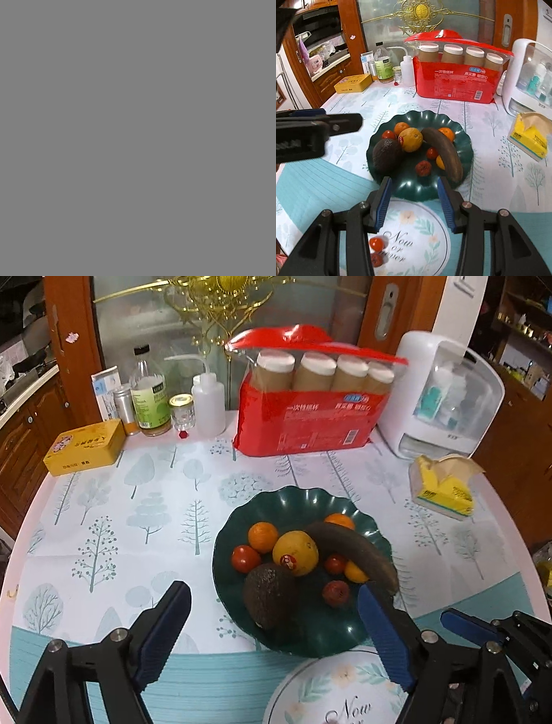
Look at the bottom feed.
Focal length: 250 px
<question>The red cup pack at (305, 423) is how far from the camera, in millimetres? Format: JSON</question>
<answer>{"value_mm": 409}</answer>
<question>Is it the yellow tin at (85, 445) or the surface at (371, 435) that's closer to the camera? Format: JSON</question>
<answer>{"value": "yellow tin at (85, 445)"}</answer>
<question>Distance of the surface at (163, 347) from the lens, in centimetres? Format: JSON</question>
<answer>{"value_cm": 44.4}</answer>
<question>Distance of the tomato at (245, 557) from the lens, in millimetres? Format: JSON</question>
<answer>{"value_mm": 290}</answer>
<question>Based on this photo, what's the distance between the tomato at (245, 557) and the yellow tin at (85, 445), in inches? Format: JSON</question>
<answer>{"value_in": 15.5}</answer>
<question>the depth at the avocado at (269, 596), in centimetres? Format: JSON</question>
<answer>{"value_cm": 23.5}</answer>
